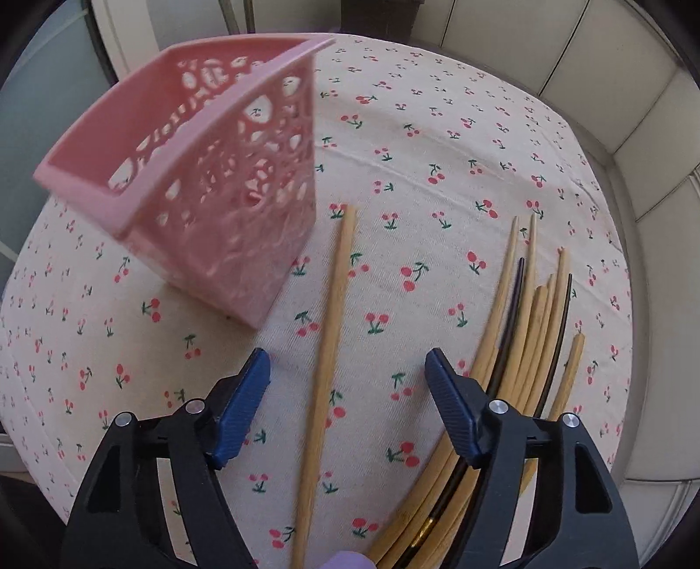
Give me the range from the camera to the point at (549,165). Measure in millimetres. Approximately 177 mm
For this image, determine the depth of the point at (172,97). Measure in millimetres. Approximately 70 mm
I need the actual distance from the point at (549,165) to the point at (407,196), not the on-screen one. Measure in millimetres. Approximately 158 mm
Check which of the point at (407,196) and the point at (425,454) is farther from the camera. The point at (407,196)
